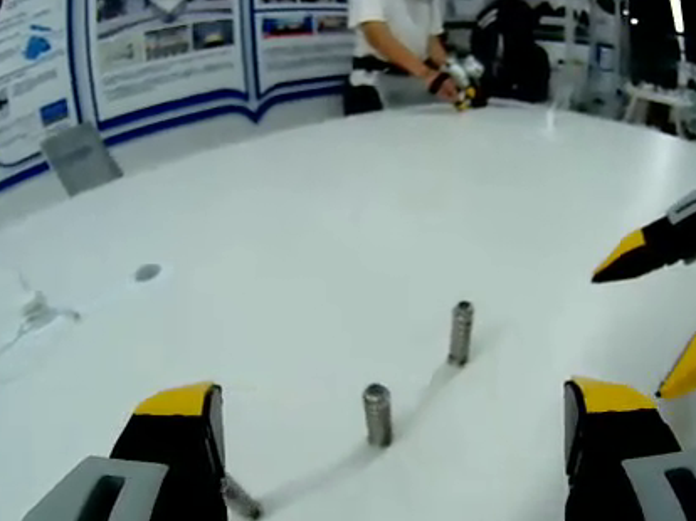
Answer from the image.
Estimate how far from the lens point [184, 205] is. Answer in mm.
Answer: ~596 millimetres.
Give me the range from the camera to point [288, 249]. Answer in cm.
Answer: ~44.0 centimetres.
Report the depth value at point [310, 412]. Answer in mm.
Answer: ~242 millimetres.
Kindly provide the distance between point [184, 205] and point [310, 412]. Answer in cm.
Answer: ~49.0 centimetres.
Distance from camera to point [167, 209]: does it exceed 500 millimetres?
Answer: Yes.
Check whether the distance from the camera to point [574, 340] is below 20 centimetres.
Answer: No.
